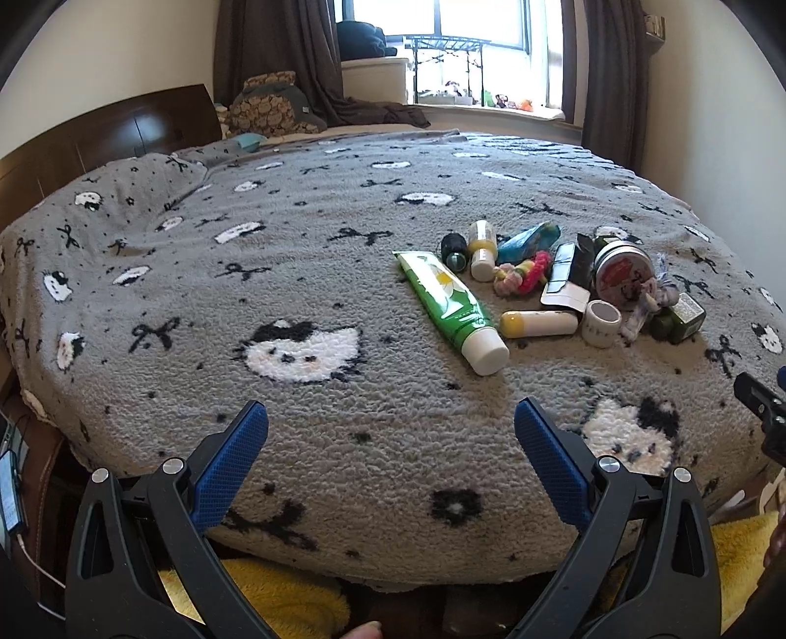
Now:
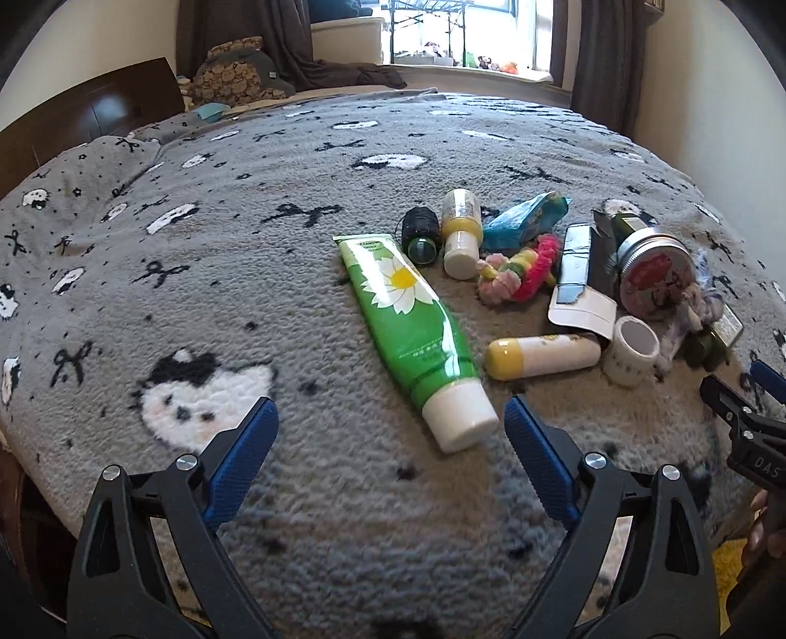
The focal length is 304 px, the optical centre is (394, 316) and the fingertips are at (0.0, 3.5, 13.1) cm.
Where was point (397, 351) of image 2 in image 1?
[443, 316]
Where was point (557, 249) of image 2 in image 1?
[549, 260]
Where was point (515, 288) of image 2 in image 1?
[518, 283]
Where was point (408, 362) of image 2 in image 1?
[450, 322]
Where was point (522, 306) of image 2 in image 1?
[525, 298]
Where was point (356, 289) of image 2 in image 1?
[413, 284]
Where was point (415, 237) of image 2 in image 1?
[451, 252]
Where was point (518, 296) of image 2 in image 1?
[521, 289]
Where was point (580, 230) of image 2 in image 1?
[567, 247]
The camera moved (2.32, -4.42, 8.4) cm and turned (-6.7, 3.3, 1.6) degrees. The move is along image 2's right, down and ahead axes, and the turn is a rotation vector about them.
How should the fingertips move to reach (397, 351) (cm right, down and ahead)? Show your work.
In image 1: (443, 316)
Lens distortion: small
Without the rotation = (443, 316) rotated by (6.7, -3.3, -1.6) degrees = (425, 279)
Disparity in y = 279 − 351 = -72 px
Pixels from centre = 279 − 316 = -37 px
Depth = (focal length × move down − pixels from centre × move ahead) ÷ disparity = (304 × (-4.42) − (-37) × 8.4) ÷ (-72) = (-1343.68 − (-310.8)) ÷ (-72) = -1032.88 ÷ (-72) = 14.3 cm
Right of the camera = (x − centre x) × depth ÷ focal length = (397 − 394) × 14.3 ÷ 304 = 0.1 cm
Down from the camera = (y − centre y) × depth ÷ focal length = (351 − 316) × 14.3 ÷ 304 = 1.6 cm
Offset = (right, down, depth) − fingertips = (0.1, 1.6, 14.3) − (0.0, 3.5, 13.1) = (0.1, -1.9, 1.2) cm
Between the fingers? no
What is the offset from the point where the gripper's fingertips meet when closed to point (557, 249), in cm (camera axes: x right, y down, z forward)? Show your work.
In image 1: (549, 260)
Lens distortion: noticeable, but triangulation still works here
Without the rotation = (549, 260) rotated by (6.7, -3.3, -1.6) degrees = (530, 220)
Disparity in y = 220 − 249 = -29 px
Pixels from centre = 220 − 316 = -96 px
Depth = (focal length × move down − pixels from centre × move ahead) ÷ disparity = (304 × (-4.42) − (-96) × 8.4) ÷ (-29) = (-1343.68 − (-806.4)) ÷ (-29) = -537.28 ÷ (-29) = 18.5 cm
Right of the camera ≈ 11.4 cm
Down from the camera ≈ -4.6 cm
Offset = (right, down, depth) − fingertips = (11.4, -4.6, 18.5) − (0.0, 3.5, 13.1) = (11.4, -8.1, 5.4) cm
Between the fingers? no
